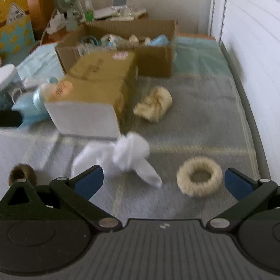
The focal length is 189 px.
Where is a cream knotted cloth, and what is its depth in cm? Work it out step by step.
Pixel: (153, 102)
Edge pixels: (144, 96), (164, 115)
Apparent span = √((164 − 144)² + (115 − 96)²) = 28 px
Real span ≈ 3.8 cm
Depth = focal length × real span ÷ apparent span = 189 × 3.8 ÷ 28 = 25.6 cm
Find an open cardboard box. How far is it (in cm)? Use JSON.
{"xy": [155, 60], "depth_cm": 29.6}
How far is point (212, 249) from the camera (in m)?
0.042
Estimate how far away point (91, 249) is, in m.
0.040
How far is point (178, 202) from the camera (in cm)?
17.6
